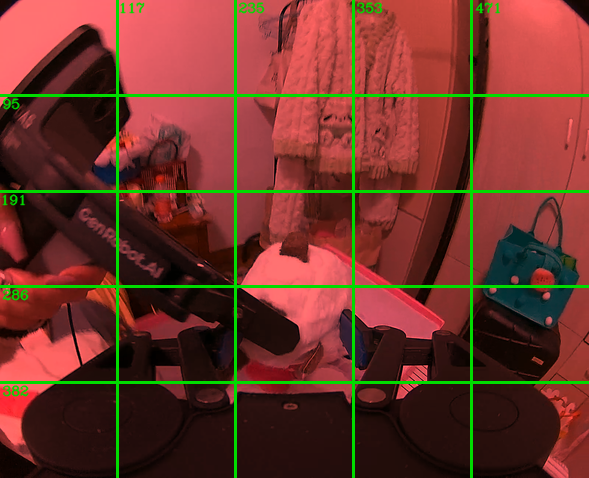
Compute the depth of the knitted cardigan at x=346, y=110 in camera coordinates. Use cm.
The knitted cardigan at x=346, y=110 appears at a camera distance of 74.2 cm.
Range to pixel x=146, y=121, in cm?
Looking through the camera, pixel x=146, y=121 is about 97.8 cm away.
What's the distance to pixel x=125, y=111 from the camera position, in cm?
Pixel x=125, y=111 is at a depth of 13.4 cm.
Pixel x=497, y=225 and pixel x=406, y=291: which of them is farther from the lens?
Between pixel x=497, y=225 and pixel x=406, y=291, the object deeper in the scene is pixel x=406, y=291.
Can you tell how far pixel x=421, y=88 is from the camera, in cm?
Pixel x=421, y=88 lies at roughly 84.0 cm from the camera.
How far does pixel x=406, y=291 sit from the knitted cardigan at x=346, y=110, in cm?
The knitted cardigan at x=346, y=110 and pixel x=406, y=291 are 92.2 cm apart.
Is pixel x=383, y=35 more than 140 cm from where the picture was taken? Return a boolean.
false
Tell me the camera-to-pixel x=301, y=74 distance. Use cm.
The camera sees pixel x=301, y=74 at a depth of 65.8 cm.
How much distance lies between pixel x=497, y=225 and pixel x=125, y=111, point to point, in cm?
Pixel x=497, y=225 and pixel x=125, y=111 sit about 99.2 cm from each other.
